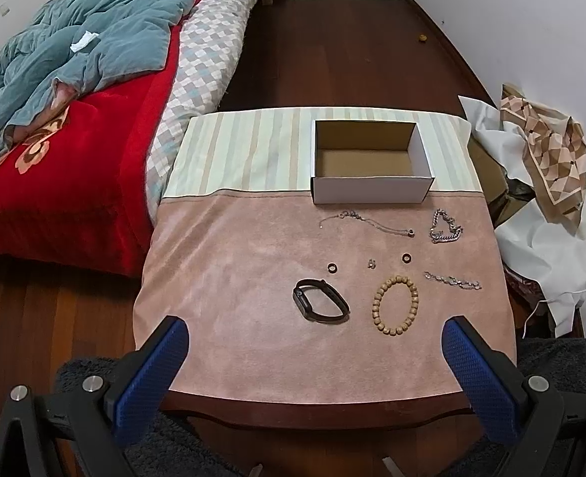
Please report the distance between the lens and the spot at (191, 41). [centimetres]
71.7 cm.
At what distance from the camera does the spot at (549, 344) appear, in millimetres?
It's 352 mm away.
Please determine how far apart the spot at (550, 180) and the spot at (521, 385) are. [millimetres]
948 mm
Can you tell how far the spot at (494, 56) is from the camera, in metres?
0.971 m, roughly.
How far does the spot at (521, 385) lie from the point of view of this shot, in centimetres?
About 6.2 cm from the camera.
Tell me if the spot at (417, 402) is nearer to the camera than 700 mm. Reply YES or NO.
YES
